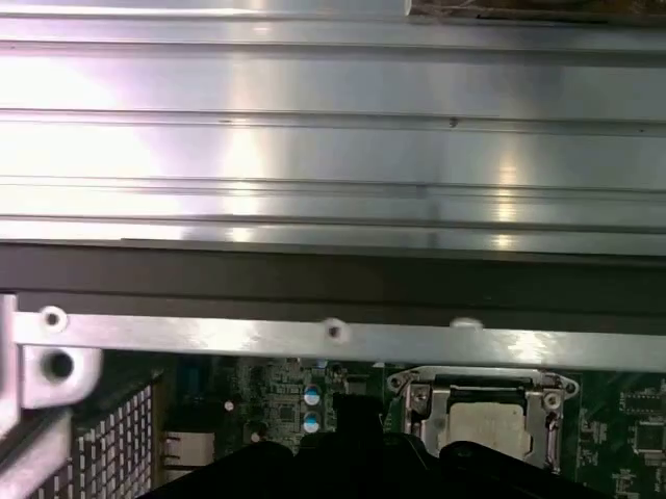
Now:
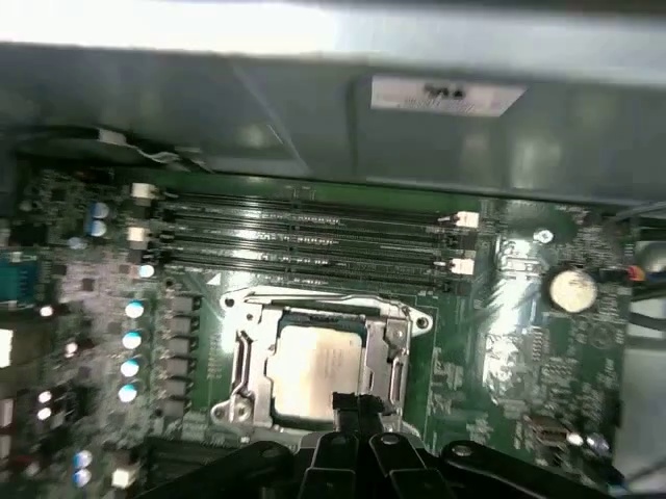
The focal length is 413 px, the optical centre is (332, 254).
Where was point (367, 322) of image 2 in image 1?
[526, 393]
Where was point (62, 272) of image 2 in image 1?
[232, 364]
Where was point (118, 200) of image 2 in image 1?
hidden
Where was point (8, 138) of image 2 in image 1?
hidden
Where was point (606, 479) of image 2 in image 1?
out of view
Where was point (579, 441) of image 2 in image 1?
out of view
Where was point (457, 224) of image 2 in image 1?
hidden
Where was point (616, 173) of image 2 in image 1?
out of view
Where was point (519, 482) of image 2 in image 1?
on the gripper
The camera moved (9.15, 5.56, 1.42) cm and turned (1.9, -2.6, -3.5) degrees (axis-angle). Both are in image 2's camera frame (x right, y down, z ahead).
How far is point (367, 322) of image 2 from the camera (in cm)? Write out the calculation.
In image 1: (526, 393)
Lens distortion: small
Corrected for the turn = (526, 393) rotated by (-1.9, 2.6, 3.5) degrees = (542, 424)
Disparity in x = 542 - 367 = 175 px
Pixels from centre = 542 - 332 = 210 px
Depth = (focal length * move right - pixels from centre * move ahead) / disparity = (413 * 9.15 - 210 * 1.42) / 175 = (3778.95 - 298.2) / 175 = 3480.75 / 175 = 19.9 cm
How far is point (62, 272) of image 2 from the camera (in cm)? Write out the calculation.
In image 1: (232, 364)
Lens distortion: small
Corrected for the turn = (232, 364) rotated by (-1.9, 2.6, 3.5) degrees = (244, 372)
Disparity in x = 244 - 62 = 182 px
Pixels from centre = 244 - 332 = -88 px
Depth = (focal length * move right - pixels from centre * move ahead) / disparity = (413 * 9.15 - (-88) * 1.42) / 182 = (3778.95 - (-124.96)) / 182 = 3903.91 / 182 = 21.5 cm
